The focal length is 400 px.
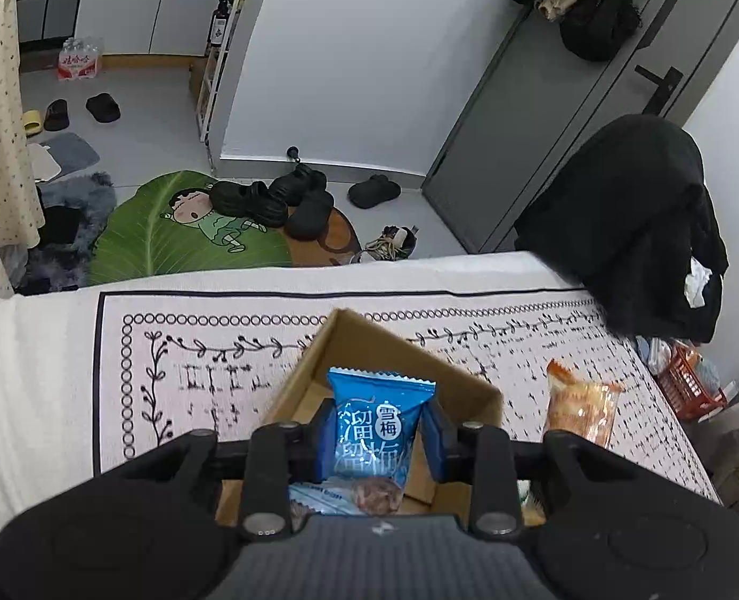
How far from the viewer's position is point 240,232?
1.07 metres

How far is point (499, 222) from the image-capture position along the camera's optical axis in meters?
1.35

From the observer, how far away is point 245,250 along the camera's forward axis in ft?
3.38

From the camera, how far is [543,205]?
735mm

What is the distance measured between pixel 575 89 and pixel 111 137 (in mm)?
1614

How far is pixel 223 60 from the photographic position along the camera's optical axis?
1106mm

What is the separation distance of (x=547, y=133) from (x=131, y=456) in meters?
1.35

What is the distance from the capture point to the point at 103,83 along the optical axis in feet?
4.50

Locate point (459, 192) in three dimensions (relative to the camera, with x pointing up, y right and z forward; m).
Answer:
(0.427, 0.351, 1.500)

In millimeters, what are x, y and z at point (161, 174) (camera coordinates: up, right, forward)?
(413, -677, 1120)

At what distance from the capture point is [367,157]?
1.44m

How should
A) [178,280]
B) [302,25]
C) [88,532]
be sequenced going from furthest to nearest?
[302,25] → [178,280] → [88,532]

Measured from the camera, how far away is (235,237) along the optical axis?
41.26 inches

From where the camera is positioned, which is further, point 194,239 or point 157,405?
point 194,239

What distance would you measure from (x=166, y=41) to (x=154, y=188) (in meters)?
1.26

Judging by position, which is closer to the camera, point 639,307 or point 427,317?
point 427,317

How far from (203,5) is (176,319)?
6.916ft

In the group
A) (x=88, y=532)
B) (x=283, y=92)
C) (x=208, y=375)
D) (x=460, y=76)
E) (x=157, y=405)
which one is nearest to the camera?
(x=88, y=532)

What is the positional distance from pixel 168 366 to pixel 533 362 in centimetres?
40.9

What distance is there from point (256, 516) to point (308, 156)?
139.4 centimetres

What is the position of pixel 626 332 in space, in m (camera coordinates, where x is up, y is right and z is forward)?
(-0.053, 0.441, 0.578)

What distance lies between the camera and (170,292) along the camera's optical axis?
0.34 m

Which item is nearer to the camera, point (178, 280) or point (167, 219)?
point (178, 280)
